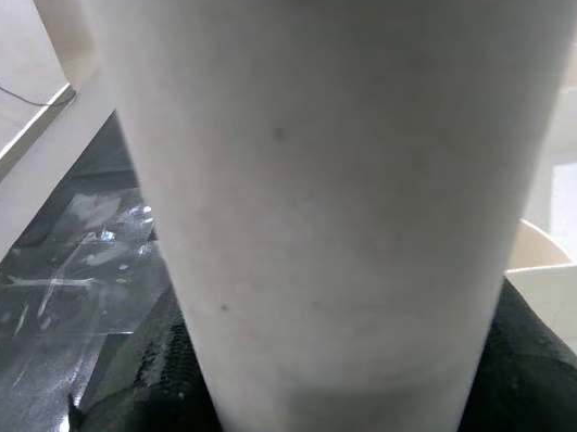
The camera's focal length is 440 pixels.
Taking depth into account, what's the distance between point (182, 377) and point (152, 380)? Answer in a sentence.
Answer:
The real-world distance between point (182, 377) and point (152, 380) is approximately 4 millimeters.
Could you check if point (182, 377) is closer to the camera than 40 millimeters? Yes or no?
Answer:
no
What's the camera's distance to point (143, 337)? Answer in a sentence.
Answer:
Point (143, 337) lies at roughly 69 millimeters from the camera.
